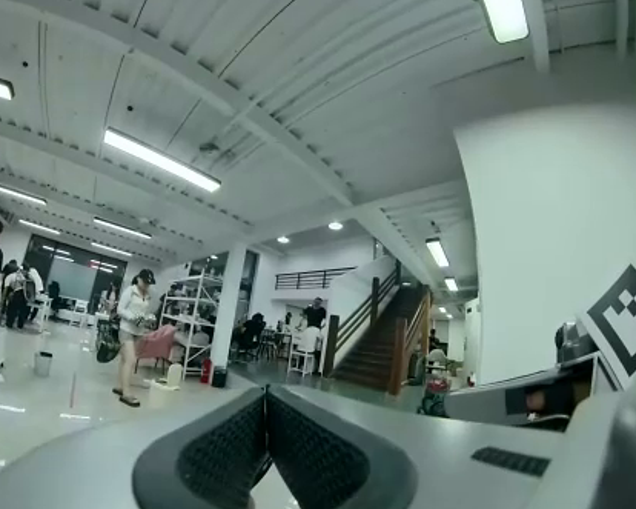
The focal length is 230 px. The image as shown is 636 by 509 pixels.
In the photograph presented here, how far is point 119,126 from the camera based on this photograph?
1.709m

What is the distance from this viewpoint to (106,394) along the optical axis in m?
1.644

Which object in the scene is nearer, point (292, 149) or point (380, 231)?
point (292, 149)

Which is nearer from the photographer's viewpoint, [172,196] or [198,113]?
[198,113]

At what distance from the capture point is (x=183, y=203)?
3.047 m

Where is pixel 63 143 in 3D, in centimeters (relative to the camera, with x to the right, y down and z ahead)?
(-302.4, -151.9, 167.9)

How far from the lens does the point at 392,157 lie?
7.538ft

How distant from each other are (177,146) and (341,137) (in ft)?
5.635

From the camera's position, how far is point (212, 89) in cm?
137.6

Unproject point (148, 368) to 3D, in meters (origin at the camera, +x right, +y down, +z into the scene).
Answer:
(-2.938, 2.035, 3.099)

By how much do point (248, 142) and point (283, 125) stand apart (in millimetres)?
445

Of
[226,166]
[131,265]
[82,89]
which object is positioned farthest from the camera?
[131,265]

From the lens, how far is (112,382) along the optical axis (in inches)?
78.84

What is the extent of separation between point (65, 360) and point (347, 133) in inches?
188.93

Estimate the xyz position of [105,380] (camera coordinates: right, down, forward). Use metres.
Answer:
(-2.716, 1.664, 1.958)

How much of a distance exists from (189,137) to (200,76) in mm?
868

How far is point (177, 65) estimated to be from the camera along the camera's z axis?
1155 millimetres

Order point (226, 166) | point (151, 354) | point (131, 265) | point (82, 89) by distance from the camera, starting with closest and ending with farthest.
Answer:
point (82, 89)
point (226, 166)
point (151, 354)
point (131, 265)

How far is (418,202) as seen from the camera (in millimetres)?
2984

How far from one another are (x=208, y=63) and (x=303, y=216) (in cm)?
223.8

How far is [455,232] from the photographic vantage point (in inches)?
142.71

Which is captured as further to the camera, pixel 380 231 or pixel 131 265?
pixel 131 265

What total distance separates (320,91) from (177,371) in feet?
9.090
